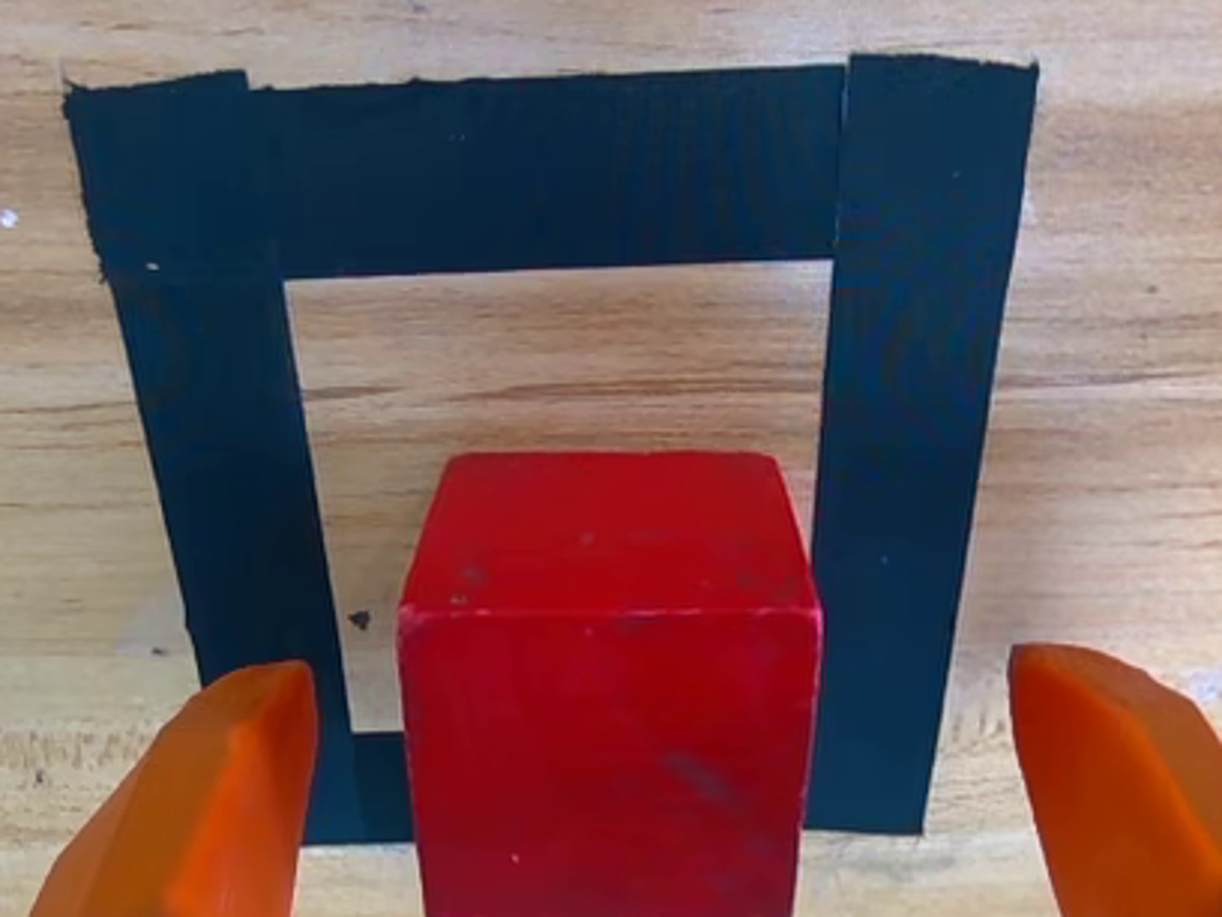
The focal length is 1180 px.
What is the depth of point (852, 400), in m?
0.139
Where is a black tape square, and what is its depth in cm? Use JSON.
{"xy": [537, 172], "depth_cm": 12.7}
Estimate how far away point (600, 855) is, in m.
0.117
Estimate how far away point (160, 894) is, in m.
0.097
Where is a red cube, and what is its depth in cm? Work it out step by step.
Pixel: (609, 690)
Edge pixels: (402, 690), (819, 690)
Size in the image = 819 - 402 = 417 px
Real size: about 3.8 cm
Distance = focal length * real size / size in the image = 1180 * 3.8 / 417 = 10.8 cm
